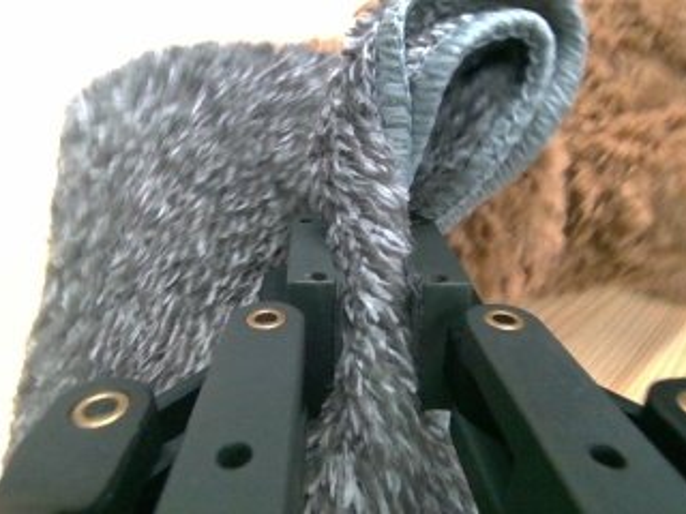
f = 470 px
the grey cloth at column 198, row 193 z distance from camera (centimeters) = 12.3
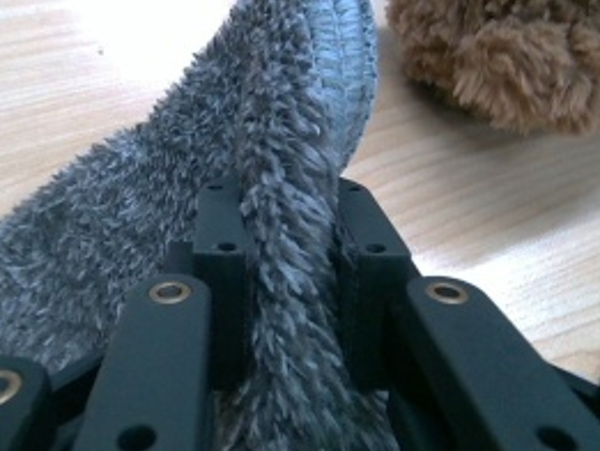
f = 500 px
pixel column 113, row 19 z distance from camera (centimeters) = 24.8
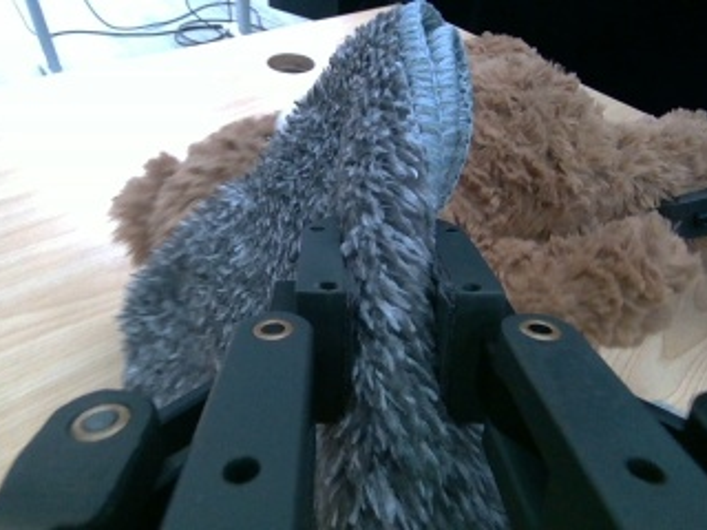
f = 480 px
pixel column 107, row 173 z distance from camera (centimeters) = 33.9
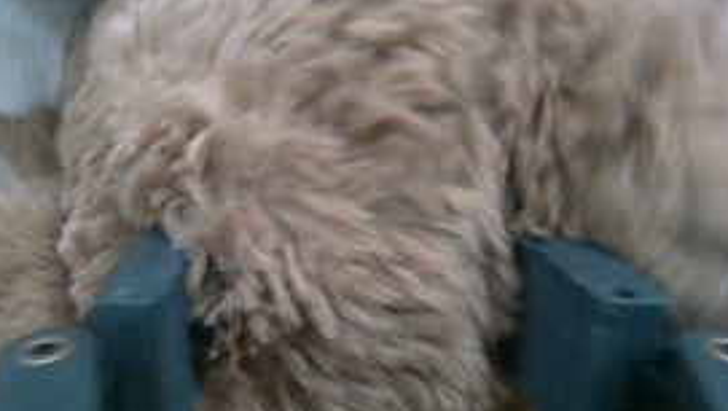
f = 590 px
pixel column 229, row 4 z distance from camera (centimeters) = 9.0
